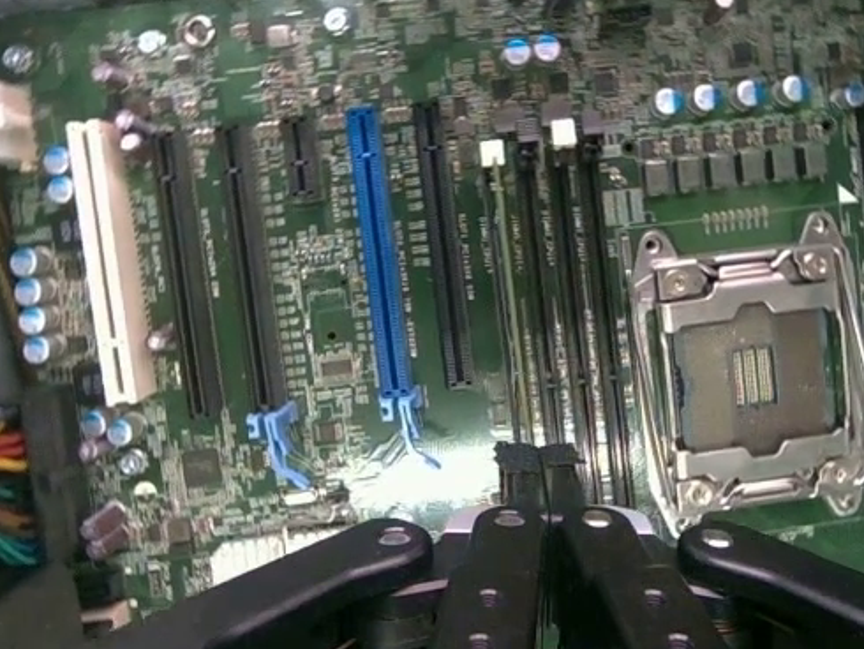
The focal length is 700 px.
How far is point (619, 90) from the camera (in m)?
0.23
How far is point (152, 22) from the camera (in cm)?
21.9
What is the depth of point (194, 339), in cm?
21.6
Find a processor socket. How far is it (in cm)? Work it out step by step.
Position in the image: (757, 367)
Edges: (743, 251), (772, 502)
Size in pixels = √((772 - 743)² + (502 - 251)²) = 253 px
Real size ≈ 8.4 cm
Depth = focal length · real size / size in pixels = 700 · 8.4 / 253 = 23.2 cm
